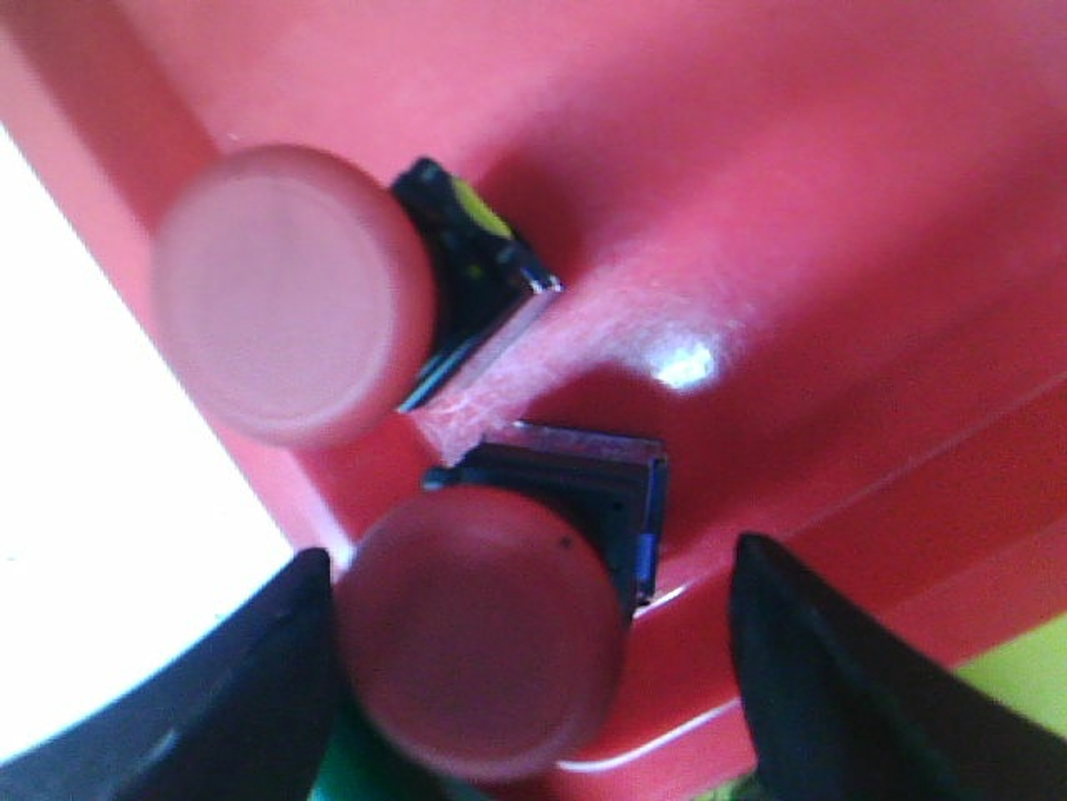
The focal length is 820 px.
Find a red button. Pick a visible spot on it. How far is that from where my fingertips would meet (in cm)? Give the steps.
Where the fingertips would meet: at (549, 606), depth ~ 11.7 cm
Red button: at (479, 609), depth ~ 9.8 cm
Forward = object depth - fingertip depth = 9.8 - 11.7 = -1.9 cm
Right of the fingertips ~ -0.9 cm
Down from the fingertips ~ -0.5 cm
Straight-line distance = sqrt(forward**2 + right**2 + down**2) = sqrt((-1.9)**2 + (-0.9)**2 + (-0.5)**2) = 2.2 cm
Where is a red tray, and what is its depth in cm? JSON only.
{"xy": [794, 207], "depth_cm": 15.5}
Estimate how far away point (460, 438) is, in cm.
17.6
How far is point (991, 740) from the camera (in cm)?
6.7
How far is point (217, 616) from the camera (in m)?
0.202
